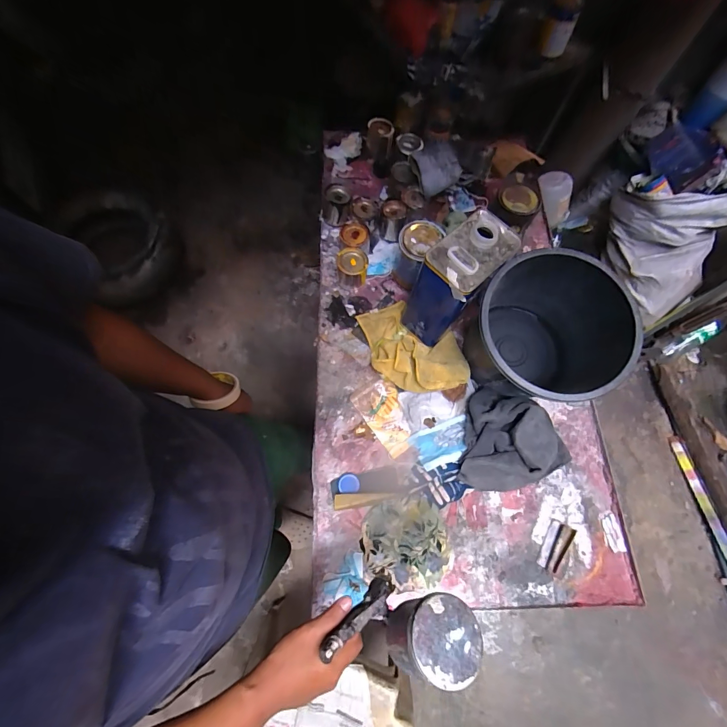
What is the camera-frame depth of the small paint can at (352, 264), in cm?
84.1
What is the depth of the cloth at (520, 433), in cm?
71.4
